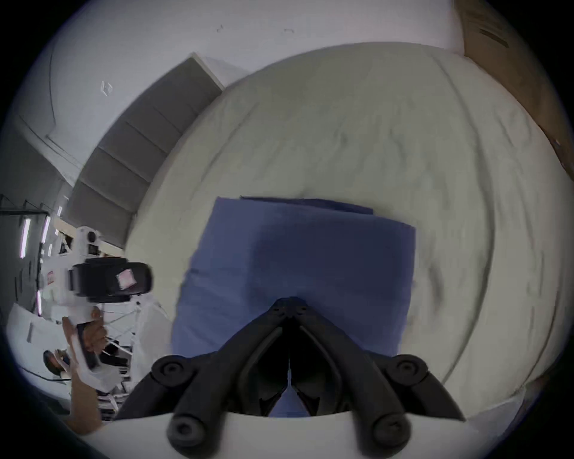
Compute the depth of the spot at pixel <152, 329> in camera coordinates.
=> 0.231 meters.
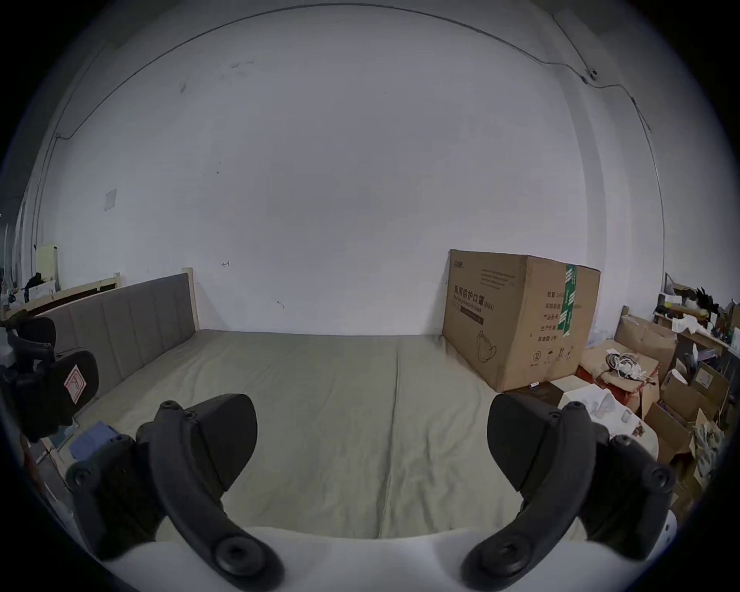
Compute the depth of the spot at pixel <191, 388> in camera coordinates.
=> 0.563 meters.
